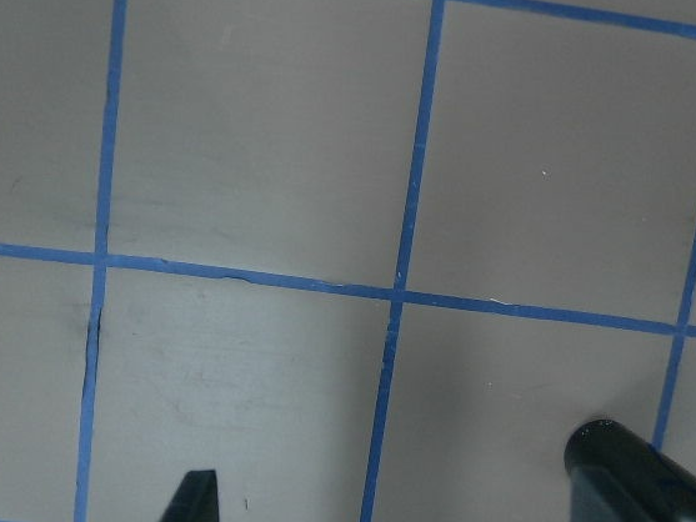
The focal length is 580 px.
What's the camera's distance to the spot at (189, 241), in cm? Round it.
roughly 46 cm

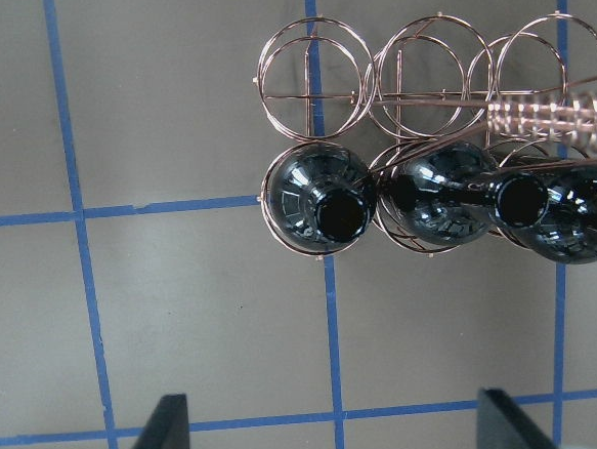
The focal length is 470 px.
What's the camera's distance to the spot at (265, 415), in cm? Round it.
roughly 51 cm

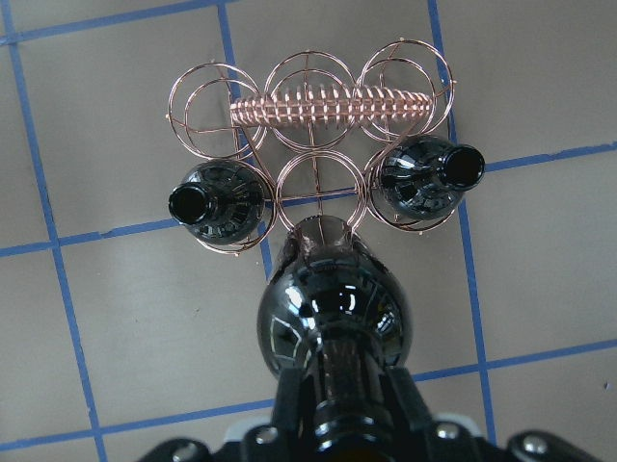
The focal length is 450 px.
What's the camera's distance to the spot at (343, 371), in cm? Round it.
roughly 14 cm

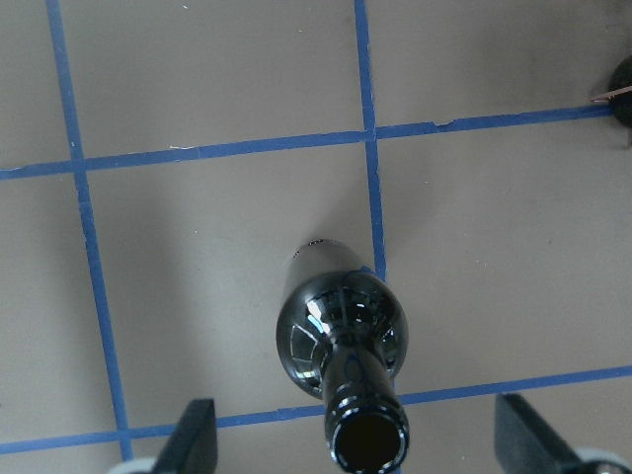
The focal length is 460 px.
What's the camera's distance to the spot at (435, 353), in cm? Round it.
roughly 41 cm

